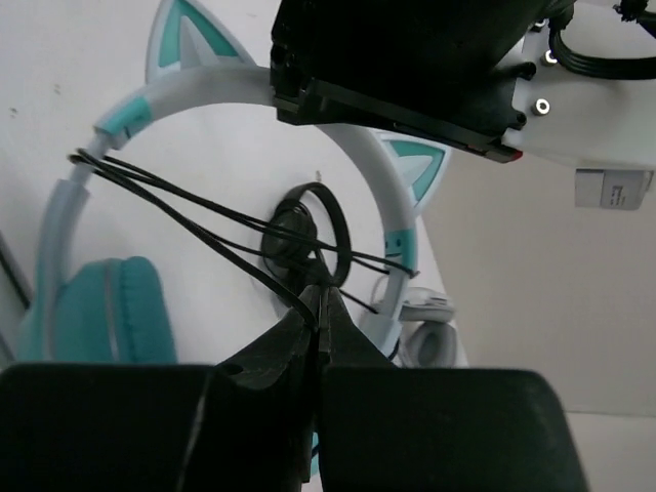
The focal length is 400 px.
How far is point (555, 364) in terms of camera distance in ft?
2.71

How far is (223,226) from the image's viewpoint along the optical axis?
439 mm

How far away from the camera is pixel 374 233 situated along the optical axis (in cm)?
69.4

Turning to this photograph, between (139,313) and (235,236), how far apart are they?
292 millimetres

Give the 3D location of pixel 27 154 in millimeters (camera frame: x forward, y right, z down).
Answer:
(301, -235, -67)

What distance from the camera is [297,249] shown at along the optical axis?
17.54 inches

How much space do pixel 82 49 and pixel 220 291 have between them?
0.25 metres

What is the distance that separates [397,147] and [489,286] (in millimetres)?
694

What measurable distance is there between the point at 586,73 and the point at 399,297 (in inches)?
5.39

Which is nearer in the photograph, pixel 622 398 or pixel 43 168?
pixel 43 168

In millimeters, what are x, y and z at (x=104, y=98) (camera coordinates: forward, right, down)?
(355, -208, -129)

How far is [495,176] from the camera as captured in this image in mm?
755

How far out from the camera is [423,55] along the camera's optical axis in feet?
0.40

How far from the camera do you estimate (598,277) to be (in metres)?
0.72

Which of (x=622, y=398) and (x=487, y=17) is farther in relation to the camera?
(x=622, y=398)

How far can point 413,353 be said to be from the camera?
0.69m

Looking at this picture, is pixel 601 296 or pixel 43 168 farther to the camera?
pixel 601 296
